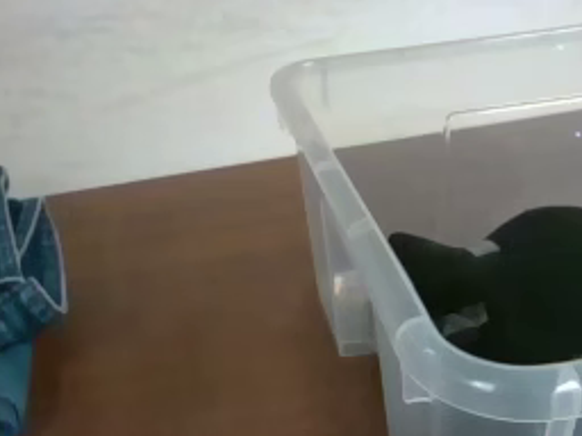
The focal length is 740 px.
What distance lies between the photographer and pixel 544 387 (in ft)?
0.558

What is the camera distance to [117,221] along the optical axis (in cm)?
55.6

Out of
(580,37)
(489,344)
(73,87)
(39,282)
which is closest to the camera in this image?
(489,344)

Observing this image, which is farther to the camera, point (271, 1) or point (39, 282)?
point (271, 1)

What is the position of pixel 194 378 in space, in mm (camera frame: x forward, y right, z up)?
(385, -52, -85)

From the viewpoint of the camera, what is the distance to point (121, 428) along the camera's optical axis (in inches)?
13.89

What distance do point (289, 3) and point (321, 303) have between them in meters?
0.262

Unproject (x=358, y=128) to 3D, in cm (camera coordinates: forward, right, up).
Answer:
(41.2, 3.5, 4.9)

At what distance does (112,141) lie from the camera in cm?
59.9

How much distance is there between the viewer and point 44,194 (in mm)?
604

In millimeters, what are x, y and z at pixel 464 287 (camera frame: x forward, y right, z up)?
(334, 76, -31)

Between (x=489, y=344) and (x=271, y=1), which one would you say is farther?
(x=271, y=1)

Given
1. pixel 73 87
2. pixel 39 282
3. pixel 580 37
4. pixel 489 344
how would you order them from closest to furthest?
1. pixel 489 344
2. pixel 39 282
3. pixel 580 37
4. pixel 73 87

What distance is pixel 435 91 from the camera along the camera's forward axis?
1.353 ft

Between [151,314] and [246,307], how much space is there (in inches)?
2.28

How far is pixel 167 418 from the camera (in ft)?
1.175

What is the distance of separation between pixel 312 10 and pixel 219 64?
84 mm

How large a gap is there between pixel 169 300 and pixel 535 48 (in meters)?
0.253

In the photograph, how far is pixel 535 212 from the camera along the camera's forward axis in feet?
1.324

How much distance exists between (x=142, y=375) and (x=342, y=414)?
0.110 meters

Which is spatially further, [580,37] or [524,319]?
[580,37]

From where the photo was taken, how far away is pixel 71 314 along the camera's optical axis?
1.458ft

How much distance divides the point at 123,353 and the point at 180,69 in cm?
26.4
